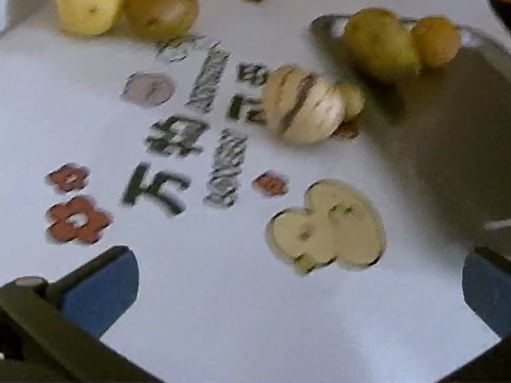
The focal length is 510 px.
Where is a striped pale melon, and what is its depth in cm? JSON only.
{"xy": [302, 103], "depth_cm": 28.5}
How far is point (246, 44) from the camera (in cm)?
40.8
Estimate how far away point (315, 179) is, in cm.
28.9
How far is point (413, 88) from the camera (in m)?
0.405
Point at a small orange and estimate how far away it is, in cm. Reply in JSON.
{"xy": [436, 42], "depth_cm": 42.1}
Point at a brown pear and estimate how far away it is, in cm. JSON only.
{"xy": [162, 4], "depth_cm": 35.1}
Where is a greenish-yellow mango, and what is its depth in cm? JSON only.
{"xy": [377, 53], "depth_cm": 37.6}
